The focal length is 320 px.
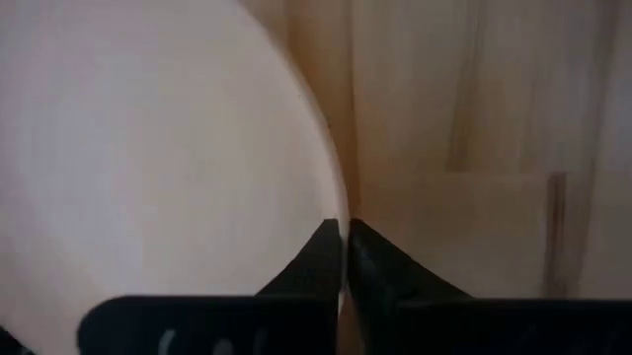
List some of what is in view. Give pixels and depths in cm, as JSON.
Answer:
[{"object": "cream plate", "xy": [148, 157], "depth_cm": 13.2}]

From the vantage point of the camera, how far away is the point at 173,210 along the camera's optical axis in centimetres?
13.4

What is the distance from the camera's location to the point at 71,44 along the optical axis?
12.5 centimetres

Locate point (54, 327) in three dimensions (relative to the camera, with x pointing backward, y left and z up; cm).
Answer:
(-14.7, 12.2, -6.9)

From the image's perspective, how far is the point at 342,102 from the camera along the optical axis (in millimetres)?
109

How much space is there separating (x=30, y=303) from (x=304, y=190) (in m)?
0.14

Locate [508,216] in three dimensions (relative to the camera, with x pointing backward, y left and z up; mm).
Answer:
(-95, -57, -11)

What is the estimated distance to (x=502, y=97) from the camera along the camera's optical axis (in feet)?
0.29

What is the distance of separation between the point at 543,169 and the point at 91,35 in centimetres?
16.3

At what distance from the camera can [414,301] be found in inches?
2.22

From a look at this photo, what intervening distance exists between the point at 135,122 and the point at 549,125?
14.4cm

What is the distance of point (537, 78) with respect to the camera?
85mm

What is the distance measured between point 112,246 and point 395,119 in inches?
5.26

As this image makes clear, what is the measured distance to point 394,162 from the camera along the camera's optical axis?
106 mm

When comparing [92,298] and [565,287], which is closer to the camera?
[565,287]

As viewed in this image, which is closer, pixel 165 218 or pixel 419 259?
pixel 419 259

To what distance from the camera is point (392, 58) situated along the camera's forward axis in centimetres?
9.9

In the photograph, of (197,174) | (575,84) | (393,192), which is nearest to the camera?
(575,84)
